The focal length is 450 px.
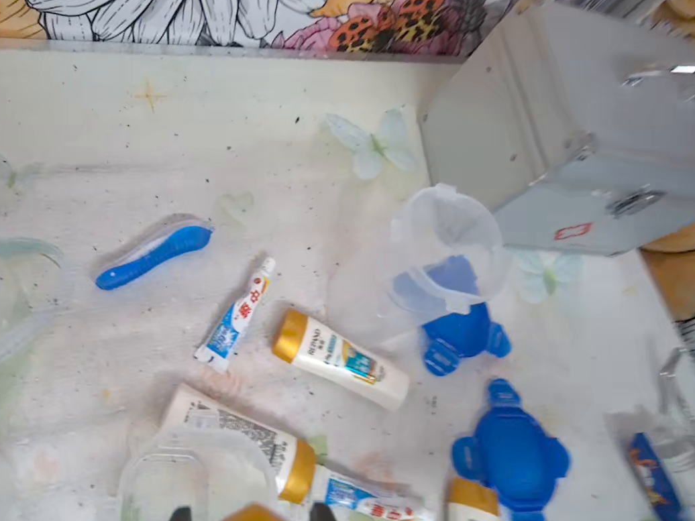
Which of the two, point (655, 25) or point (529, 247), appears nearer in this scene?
point (529, 247)

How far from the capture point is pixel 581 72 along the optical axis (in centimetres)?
42.7

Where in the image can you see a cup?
(196, 487)

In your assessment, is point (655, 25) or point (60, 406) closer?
point (60, 406)

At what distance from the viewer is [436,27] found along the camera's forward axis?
0.610m

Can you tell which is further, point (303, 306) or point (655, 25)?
point (655, 25)

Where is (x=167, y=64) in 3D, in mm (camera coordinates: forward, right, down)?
(439, -185, -188)

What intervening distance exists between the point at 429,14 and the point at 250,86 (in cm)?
24.7

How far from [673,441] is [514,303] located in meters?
0.175

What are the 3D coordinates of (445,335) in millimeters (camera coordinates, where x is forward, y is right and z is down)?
(453, 87, 67)

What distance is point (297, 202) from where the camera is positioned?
17.55 inches

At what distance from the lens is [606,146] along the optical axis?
401 millimetres

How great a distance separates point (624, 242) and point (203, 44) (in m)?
0.516

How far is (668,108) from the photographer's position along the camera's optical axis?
46.2 centimetres

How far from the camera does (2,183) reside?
0.321 meters

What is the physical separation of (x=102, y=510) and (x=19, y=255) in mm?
189

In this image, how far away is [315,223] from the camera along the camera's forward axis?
17.52 inches

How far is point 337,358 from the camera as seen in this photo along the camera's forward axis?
37.5cm
